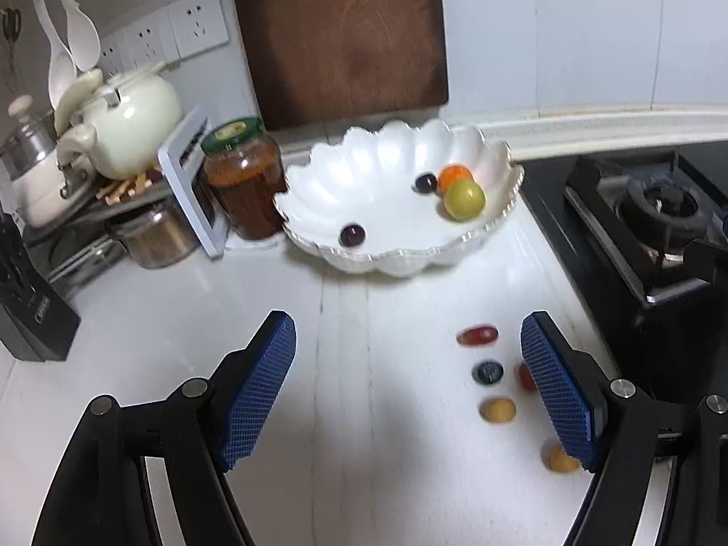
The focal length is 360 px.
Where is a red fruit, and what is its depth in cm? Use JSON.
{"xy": [478, 336], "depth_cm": 29.4}
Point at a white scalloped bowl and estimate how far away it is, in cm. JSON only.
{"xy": [354, 180], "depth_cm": 49.7}
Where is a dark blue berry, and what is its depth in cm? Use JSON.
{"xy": [487, 372], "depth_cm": 26.6}
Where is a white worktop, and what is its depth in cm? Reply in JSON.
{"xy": [178, 339], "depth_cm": 33.2}
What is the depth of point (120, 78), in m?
0.313
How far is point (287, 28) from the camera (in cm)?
40.1
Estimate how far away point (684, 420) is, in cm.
5.7
